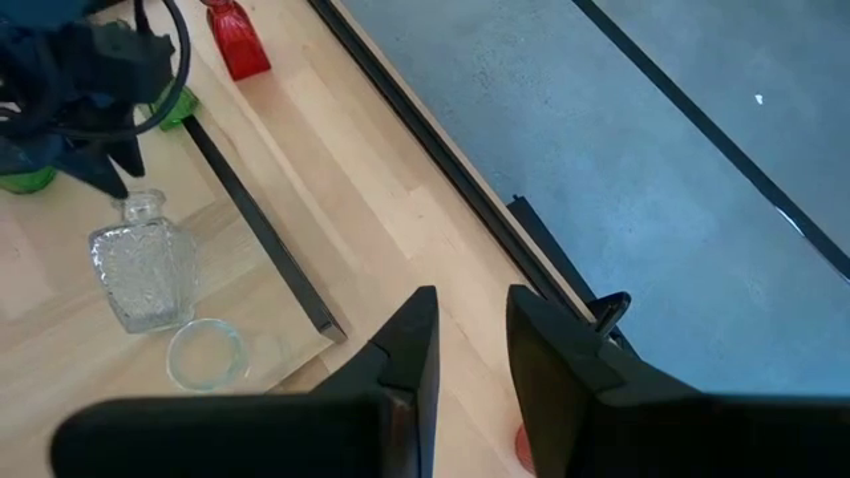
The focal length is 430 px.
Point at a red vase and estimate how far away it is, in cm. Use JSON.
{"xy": [237, 40], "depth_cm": 50.4}
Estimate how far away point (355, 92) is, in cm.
56.2
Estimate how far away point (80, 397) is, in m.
0.39
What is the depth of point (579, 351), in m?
0.07
